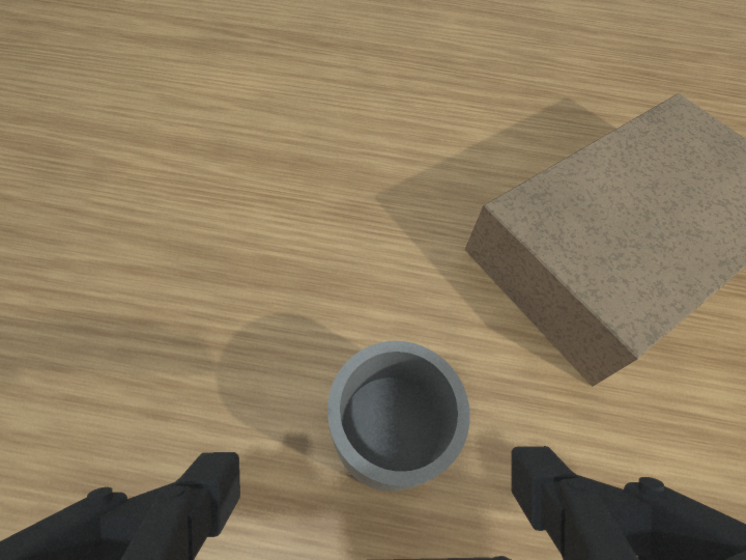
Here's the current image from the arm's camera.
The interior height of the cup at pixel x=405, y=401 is 3.1 cm.
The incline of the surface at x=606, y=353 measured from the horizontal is 90°.
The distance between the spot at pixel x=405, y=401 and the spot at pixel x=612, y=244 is 12.0 cm.
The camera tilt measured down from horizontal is 60°.
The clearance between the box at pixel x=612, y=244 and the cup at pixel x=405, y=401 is 6.4 cm.
